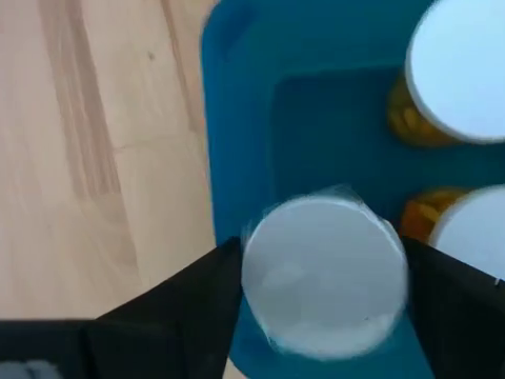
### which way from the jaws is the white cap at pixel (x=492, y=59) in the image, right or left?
Right.

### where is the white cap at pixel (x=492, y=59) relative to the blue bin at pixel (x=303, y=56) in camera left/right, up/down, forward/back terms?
Right 0.049 m / down 0.024 m / back 0.058 m.

